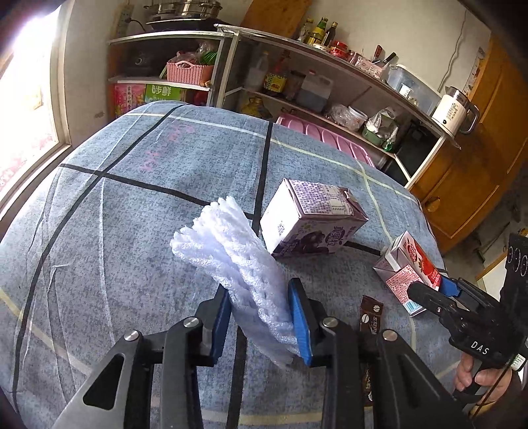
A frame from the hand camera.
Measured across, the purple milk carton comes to 8.4 centimetres.
